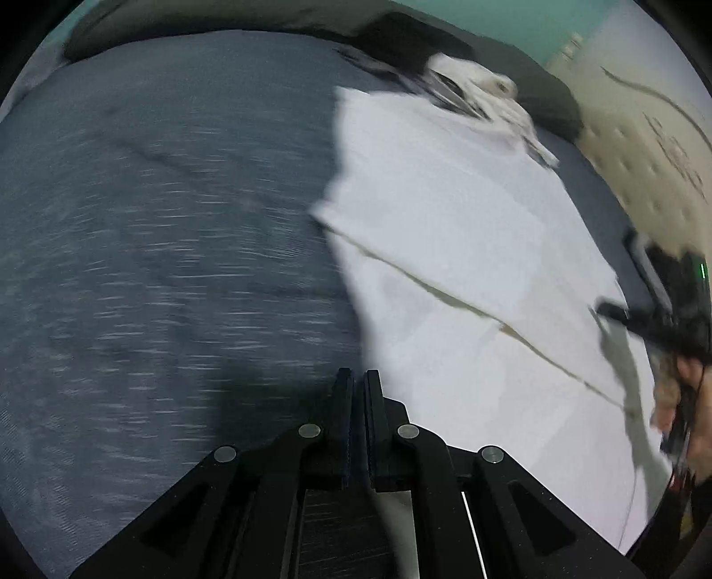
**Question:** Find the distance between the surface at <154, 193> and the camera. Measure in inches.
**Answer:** 5.0 in

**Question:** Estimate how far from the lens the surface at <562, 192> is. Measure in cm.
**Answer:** 37.1 cm

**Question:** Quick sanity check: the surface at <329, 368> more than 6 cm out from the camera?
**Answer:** yep

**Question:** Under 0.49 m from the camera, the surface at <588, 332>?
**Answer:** yep

